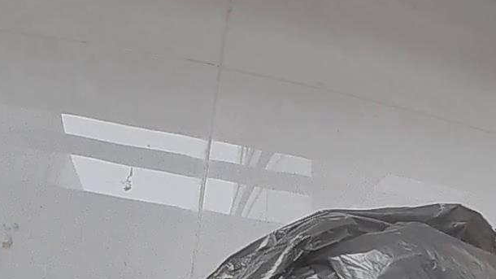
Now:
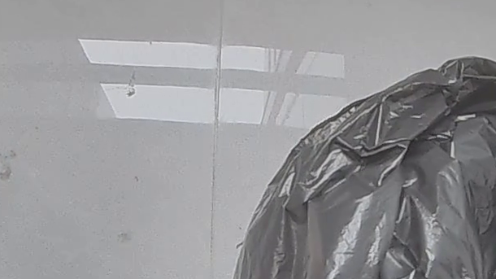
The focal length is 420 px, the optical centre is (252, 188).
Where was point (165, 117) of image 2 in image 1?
[155, 212]
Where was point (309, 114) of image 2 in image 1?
[279, 221]
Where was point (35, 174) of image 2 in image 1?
[34, 247]
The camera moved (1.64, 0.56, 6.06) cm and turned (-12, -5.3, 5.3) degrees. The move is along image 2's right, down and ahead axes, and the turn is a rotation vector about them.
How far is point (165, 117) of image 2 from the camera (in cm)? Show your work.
In image 1: (155, 212)
Lens distortion: small
Corrected for the turn = (155, 212) rotated by (12, 5.3, -5.3) degrees = (193, 131)
Disparity in x = 193 - 165 = 28 px
Pixels from centre = 193 - 252 = -59 px
Depth = (focal length × move right - pixels from centre × move ahead) / disparity = (420 × 1.64 - (-59) × 6.06) / 28 = (688.8 - (-357.54)) / 28 = 1046.34 / 28 = 37.4 cm
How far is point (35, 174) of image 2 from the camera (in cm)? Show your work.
In image 1: (34, 247)
Lens distortion: too large to triangulate
Depth by eye ≈ 34.3 cm
